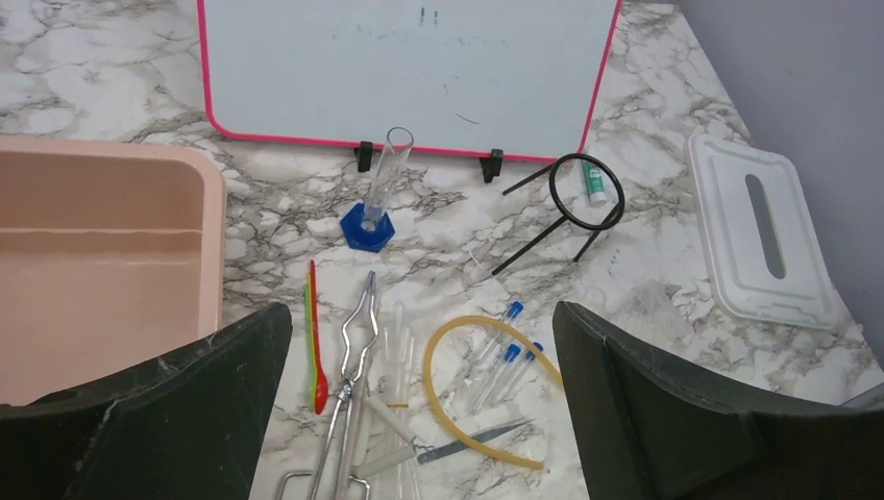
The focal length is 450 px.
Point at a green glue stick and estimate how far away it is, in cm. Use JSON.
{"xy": [593, 174], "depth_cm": 58.6}
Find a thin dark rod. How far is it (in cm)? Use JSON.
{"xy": [554, 226], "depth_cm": 55.1}
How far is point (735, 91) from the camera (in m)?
0.797
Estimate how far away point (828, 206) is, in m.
0.705
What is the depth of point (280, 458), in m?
0.380
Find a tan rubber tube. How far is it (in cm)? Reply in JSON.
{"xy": [468, 320], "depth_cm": 47.0}
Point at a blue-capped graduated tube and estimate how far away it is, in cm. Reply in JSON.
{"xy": [514, 349], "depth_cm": 47.1}
